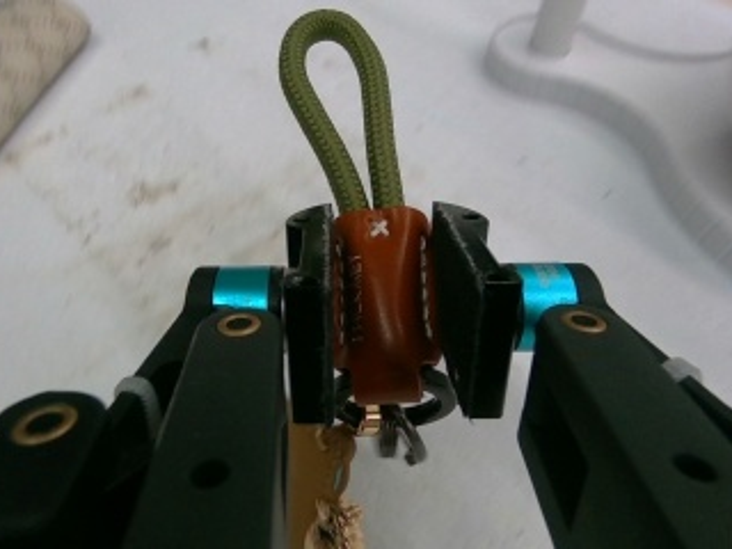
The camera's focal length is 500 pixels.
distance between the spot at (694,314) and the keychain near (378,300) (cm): 13.8
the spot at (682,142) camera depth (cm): 21.1
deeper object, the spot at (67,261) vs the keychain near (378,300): spot at (67,261)
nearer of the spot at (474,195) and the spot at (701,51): spot at (474,195)
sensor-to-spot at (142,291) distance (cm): 17.8
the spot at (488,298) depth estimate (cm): 7.9
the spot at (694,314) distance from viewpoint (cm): 17.7
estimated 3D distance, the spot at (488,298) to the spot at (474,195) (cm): 13.7
